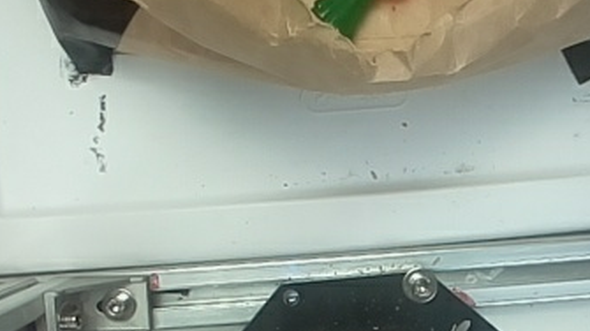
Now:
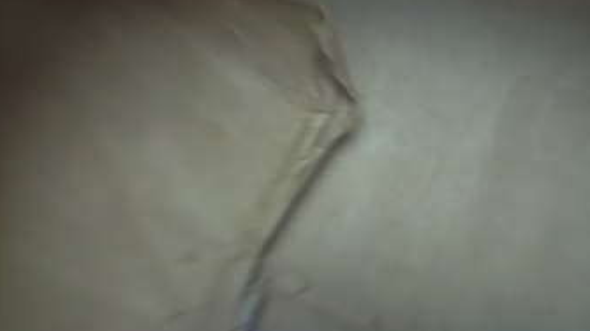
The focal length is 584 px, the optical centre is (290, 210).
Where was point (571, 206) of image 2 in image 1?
out of view
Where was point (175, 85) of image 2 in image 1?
out of view
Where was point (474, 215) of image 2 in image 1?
out of view
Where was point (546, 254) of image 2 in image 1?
out of view
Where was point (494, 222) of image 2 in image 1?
out of view
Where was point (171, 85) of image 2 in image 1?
out of view
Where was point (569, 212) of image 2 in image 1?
out of view
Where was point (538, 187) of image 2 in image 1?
out of view
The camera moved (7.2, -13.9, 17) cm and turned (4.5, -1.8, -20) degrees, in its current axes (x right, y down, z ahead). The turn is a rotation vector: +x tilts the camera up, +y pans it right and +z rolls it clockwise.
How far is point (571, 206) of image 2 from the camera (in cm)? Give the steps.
Same point in image 1: out of view, so can't triangulate
Estimated depth ≈ 11.9 cm
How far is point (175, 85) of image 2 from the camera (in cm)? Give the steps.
Same point in image 1: out of view, so can't triangulate
Estimated depth ≈ 12.6 cm
